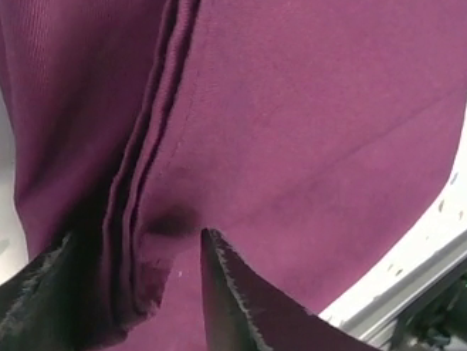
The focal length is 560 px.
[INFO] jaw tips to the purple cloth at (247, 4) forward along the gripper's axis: 4.2 centimeters
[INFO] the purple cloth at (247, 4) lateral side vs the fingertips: Right
